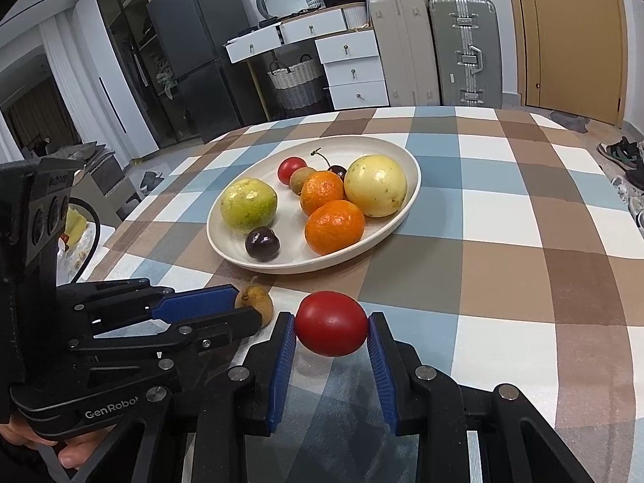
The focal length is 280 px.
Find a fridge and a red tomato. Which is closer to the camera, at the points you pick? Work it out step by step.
Fridge: at (224, 105), depth ≈ 179.9 cm
Red tomato: at (331, 323), depth ≈ 11.2 cm
Depths: 11.2 < 179.9
Closer: red tomato
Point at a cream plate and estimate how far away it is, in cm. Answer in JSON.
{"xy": [288, 210], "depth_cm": 23.6}
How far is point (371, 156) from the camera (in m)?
0.181
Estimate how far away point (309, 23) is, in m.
1.268
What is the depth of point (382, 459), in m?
0.094
